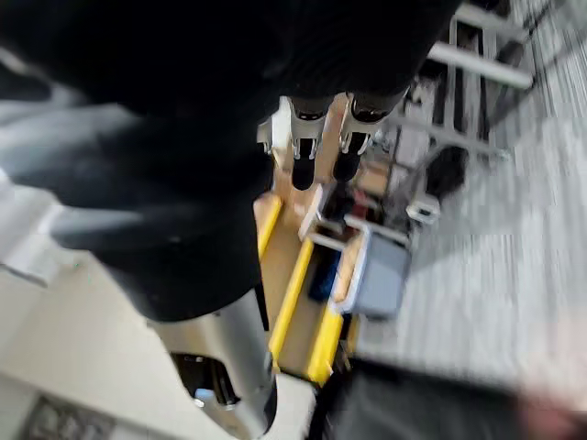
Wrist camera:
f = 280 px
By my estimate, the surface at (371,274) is 148.8 centimetres from the camera.
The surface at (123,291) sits 8.5 centimetres from the camera.
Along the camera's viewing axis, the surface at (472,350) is 101.4 centimetres out.
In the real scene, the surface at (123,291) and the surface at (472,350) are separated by 125.9 centimetres, point to point.
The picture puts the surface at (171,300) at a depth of 8.7 centimetres.
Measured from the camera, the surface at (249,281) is 10.1 centimetres away.
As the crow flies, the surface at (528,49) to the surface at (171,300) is 182.1 centimetres.
